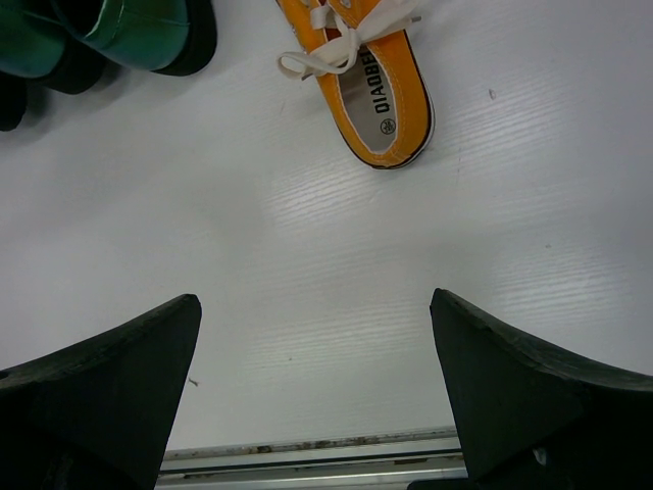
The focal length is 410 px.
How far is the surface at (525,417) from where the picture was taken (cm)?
7.8 cm.

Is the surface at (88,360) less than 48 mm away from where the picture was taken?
No.

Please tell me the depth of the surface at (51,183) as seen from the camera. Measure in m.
0.426 m.

